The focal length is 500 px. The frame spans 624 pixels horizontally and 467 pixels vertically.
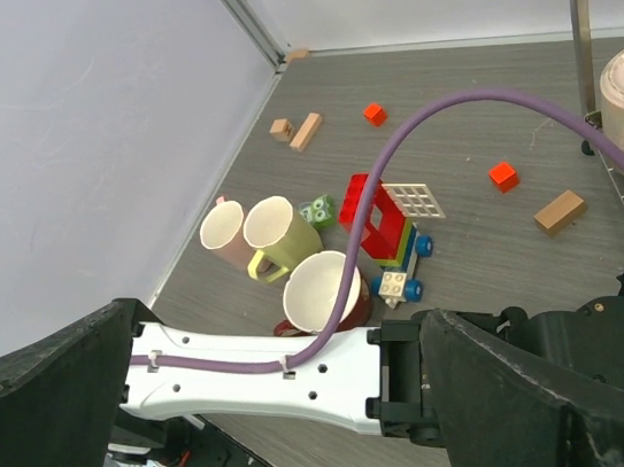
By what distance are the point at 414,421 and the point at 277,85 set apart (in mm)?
878

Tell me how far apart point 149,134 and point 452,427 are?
0.919 m

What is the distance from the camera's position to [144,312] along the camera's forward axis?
0.366 m

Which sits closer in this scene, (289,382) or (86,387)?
(86,387)

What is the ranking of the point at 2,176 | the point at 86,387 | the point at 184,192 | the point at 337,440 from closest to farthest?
the point at 86,387, the point at 337,440, the point at 2,176, the point at 184,192

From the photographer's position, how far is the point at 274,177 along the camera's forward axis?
2.995 ft

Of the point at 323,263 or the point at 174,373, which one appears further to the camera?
the point at 323,263

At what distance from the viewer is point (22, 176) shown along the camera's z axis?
78.1 centimetres

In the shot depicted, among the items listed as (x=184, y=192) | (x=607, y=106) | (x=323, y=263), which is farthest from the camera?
(x=184, y=192)

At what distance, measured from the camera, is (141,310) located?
1.195ft

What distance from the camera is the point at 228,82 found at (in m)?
1.056

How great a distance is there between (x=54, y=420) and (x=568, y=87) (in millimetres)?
756

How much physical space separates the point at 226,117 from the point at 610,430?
1069 millimetres

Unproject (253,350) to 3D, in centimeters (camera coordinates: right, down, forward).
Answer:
(-4.0, 7.9, 33.2)

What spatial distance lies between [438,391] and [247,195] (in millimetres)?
814

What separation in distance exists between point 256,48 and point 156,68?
0.260 m

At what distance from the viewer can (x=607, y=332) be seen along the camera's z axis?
0.825ft

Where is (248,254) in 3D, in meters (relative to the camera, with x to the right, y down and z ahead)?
(-0.096, 0.032, 0.747)

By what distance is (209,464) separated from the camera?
673 millimetres

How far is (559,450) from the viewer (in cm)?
7.6

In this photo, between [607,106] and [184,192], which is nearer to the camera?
[607,106]

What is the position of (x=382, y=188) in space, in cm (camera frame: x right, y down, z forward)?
(8.0, -5.1, 58.4)

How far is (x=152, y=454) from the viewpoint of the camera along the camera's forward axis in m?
0.674
